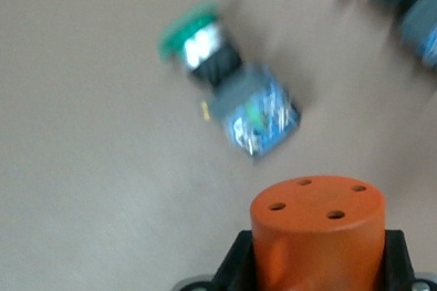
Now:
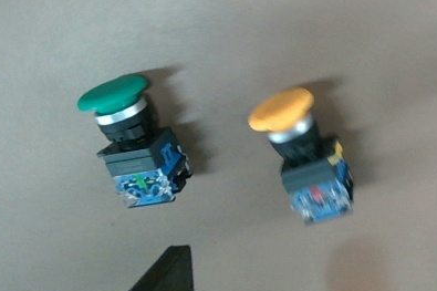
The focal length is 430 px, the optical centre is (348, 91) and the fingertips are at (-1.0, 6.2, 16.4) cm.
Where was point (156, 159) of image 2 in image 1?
[262, 78]
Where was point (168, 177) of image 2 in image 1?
[283, 99]
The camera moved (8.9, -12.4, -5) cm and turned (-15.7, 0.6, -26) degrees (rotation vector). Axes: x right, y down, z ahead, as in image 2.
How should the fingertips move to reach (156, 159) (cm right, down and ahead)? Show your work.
In image 1: (262, 78)
Lens distortion: small
Without the rotation = (262, 78) rotated by (15.7, -0.6, 26) degrees = (295, -81)
Disparity in y = -81 - 159 = -240 px
Pixels from centre = -81 - 91 = -172 px
Depth = (focal length · move down - pixels from centre · move ahead) / disparity = (430 · (-12.4) - (-172) · (-5)) / (-240) = (-5332 - 860) / (-240) = -6192 / (-240) = 25.8 cm
Right of the camera = (x - centre x) · depth / focal length = (156 - 348) · 25.8 / 430 = -11.5 cm
Down from the camera = (y - centre y) · depth / focal length = (159 - 91) · 25.8 / 430 = 4.1 cm
Offset = (right, down, depth) - fingertips = (-11.5, 4.1, 25.8) - (-1.0, 6.2, 16.4) = (-10.5, -2.1, 9.4) cm
Would the fingertips close on that exact spot? no
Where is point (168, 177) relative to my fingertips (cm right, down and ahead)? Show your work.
In image 1: (283, 99)
Lens distortion: small
Without the rotation = (283, 99) rotated by (15.7, -0.6, 26) degrees = (306, -50)
Disparity in y = -50 - 177 = -227 px
Pixels from centre = -50 - 91 = -141 px
Depth = (focal length · move down - pixels from centre · move ahead) / disparity = (430 · (-12.4) - (-141) · (-5)) / (-227) = (-5332 - 705) / (-227) = -6037 / (-227) = 26.6 cm
Right of the camera = (x - centre x) · depth / focal length = (168 - 348) · 26.6 / 430 = -11.1 cm
Down from the camera = (y - centre y) · depth / focal length = (177 - 91) · 26.6 / 430 = 5.3 cm
Offset = (right, down, depth) - fingertips = (-11.1, 5.3, 26.6) - (-1.0, 6.2, 16.4) = (-10.1, -0.9, 10.2) cm
Would the fingertips close on that exact spot? no
